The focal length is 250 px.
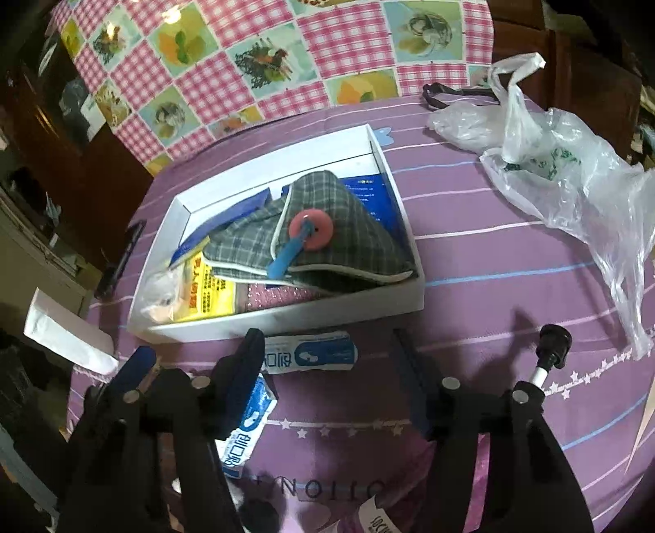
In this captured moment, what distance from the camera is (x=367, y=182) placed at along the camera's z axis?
0.753ft

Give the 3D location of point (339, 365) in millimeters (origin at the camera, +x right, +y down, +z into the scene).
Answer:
(10, 60, 152)

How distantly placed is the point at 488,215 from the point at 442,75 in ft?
1.007

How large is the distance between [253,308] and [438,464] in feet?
0.502

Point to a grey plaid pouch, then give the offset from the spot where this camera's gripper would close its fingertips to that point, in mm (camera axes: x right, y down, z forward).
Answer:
(328, 230), offset (1, -58, 4)

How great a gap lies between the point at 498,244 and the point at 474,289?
45 mm

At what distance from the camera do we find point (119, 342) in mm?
241

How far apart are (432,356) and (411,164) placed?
0.189 m

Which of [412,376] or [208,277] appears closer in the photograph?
[412,376]

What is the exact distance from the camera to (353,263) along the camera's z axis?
0.127m

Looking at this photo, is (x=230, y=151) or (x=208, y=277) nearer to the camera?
(x=208, y=277)

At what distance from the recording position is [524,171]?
152 millimetres

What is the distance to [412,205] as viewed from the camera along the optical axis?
0.665ft

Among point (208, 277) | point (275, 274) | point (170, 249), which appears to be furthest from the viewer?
point (170, 249)

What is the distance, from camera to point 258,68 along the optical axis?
303mm

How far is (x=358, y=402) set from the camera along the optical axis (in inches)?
5.40

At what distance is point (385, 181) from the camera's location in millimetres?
201

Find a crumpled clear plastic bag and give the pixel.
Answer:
(565, 172)

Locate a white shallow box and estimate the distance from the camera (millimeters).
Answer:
[287,316], 150 millimeters

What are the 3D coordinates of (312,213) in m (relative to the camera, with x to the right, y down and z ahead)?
(-0.006, -0.032, 0.138)
